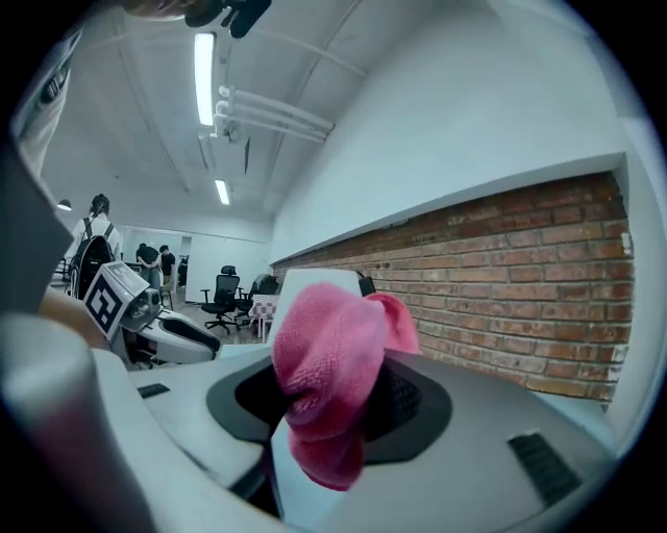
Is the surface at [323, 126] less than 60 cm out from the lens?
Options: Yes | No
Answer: No
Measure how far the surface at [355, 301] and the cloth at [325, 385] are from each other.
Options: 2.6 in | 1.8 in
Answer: 1.8 in
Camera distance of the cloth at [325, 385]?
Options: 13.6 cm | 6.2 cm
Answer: 6.2 cm
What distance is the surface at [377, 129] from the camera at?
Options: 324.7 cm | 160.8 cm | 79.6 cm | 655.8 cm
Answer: 79.6 cm
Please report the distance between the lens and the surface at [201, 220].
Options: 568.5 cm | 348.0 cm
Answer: 348.0 cm
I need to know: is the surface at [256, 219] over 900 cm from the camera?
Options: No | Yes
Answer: No
